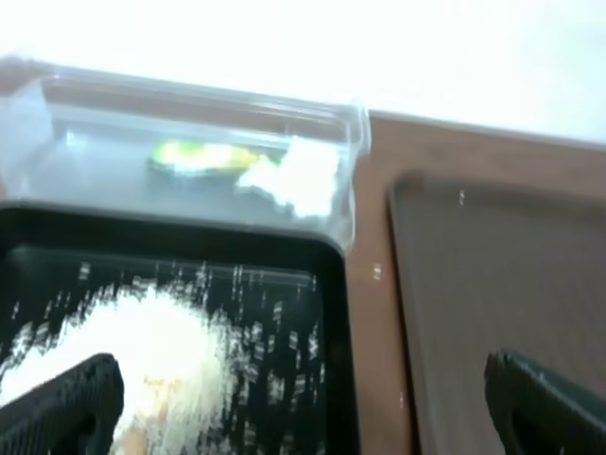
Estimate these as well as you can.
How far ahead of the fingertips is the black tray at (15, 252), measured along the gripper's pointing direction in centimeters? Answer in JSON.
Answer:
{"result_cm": 20.6}
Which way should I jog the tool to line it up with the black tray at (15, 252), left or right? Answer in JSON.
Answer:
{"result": "left"}
